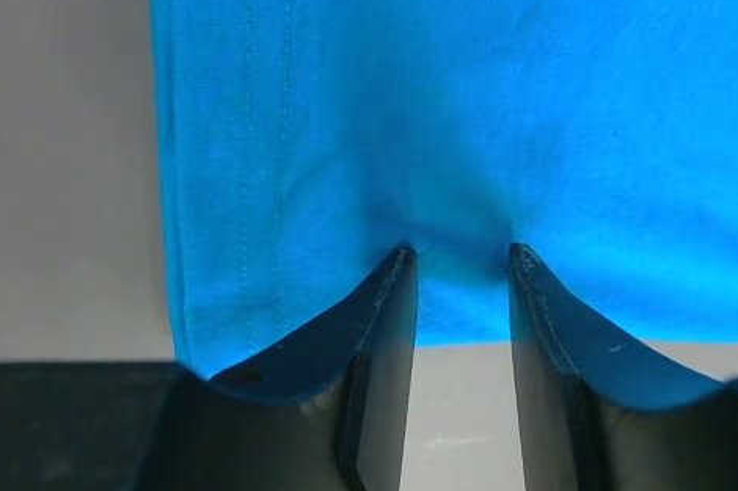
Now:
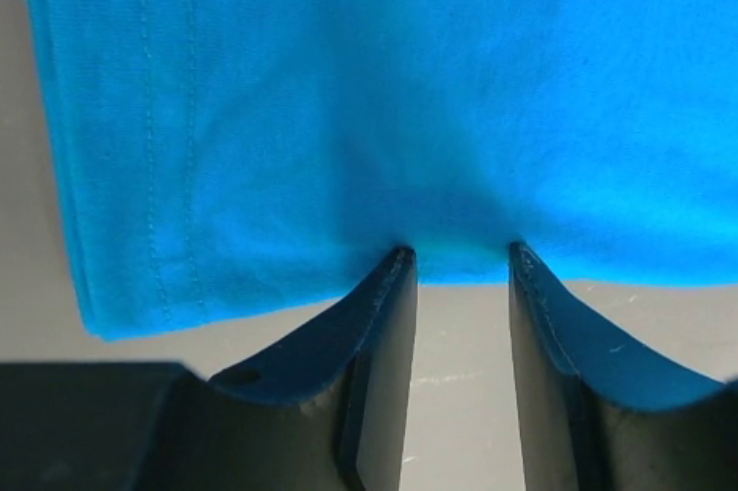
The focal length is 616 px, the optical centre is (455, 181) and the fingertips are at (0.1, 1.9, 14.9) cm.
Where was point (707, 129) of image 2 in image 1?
[716, 196]
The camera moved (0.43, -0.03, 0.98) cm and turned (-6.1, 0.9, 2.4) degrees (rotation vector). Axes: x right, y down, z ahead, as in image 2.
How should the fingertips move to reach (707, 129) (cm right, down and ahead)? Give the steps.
Match in image 1: (716, 196)
Lens distortion: small
Without the rotation = (716, 196) rotated by (6.1, -0.9, -2.4) degrees = (705, 120)
Shift in y = 120 - 129 = -9 px, too small to triangulate
Estimated depth ≈ 15.0 cm
Right of the camera = (x - centre x) · depth / focal length = (707 - 455) · 15.0 / 616 = 6.1 cm
Down from the camera = (y - centre y) · depth / focal length = (129 - 181) · 15.0 / 616 = -1.3 cm
Offset = (right, down, depth) - fingertips = (6.1, -1.3, 15.0) - (0.1, 1.9, 14.9) = (6.0, -3.2, 0.1) cm
Between the fingers? no
